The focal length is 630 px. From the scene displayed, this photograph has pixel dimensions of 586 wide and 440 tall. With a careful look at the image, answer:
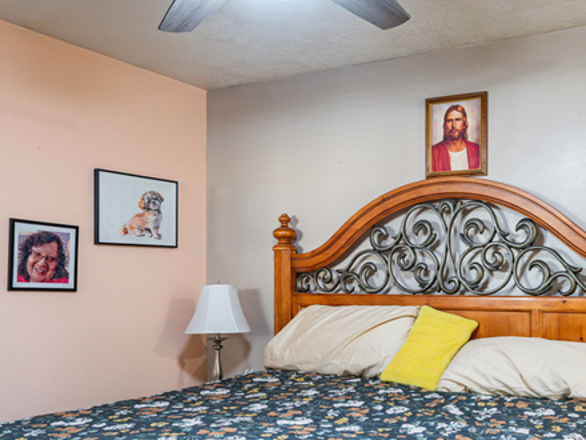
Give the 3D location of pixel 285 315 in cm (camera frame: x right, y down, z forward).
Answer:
(-2, 58, 382)

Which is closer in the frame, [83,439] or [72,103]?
[83,439]

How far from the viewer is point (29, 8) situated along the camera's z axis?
3280 millimetres

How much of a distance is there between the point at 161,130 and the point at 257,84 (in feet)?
2.13

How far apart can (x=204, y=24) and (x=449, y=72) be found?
1251 mm

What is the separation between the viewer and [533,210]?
293 cm

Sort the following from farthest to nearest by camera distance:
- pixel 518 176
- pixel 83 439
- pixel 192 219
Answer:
pixel 192 219, pixel 518 176, pixel 83 439

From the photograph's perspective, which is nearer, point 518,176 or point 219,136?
point 518,176

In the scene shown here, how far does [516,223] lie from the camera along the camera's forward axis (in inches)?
120

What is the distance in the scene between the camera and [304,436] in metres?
2.00

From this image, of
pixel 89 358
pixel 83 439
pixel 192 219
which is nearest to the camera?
pixel 83 439

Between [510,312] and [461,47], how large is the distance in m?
1.44

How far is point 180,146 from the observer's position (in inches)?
169

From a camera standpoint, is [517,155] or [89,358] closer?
[517,155]

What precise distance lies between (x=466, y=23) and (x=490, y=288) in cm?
130

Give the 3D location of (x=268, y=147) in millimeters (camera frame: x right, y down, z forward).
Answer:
(-119, -441, 4124)

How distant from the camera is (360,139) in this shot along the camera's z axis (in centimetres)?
369

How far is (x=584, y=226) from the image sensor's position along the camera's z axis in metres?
2.84

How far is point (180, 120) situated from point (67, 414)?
7.33 feet

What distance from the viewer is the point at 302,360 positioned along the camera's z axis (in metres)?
3.22

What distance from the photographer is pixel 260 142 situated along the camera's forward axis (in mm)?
4164

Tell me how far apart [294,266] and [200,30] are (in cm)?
137

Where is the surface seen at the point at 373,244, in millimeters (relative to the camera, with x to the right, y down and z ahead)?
(467, 143, 3539)
